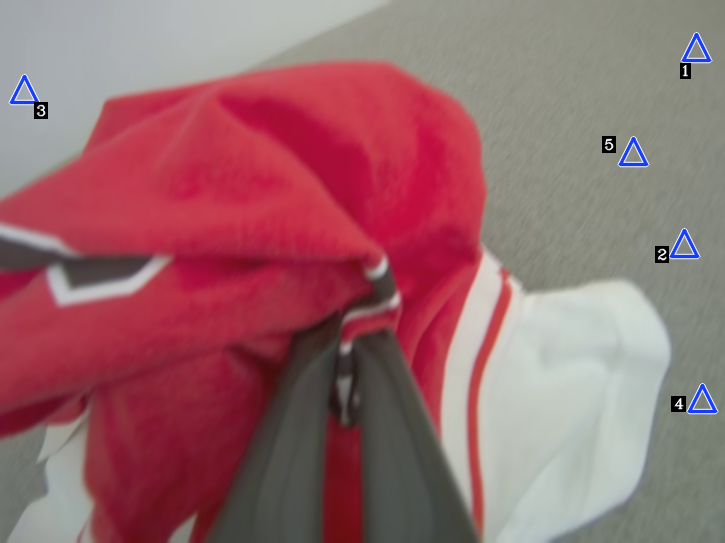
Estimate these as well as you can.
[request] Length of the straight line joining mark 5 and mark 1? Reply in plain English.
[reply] Straight line: 13.0 cm.
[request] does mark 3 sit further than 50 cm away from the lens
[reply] no
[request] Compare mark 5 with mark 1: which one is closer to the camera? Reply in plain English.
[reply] Mark 5, by the look of it.
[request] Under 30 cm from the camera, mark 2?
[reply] yes
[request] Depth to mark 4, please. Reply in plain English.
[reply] Around 15.1 cm.
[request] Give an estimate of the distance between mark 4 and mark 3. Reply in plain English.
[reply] approx 47.8 cm
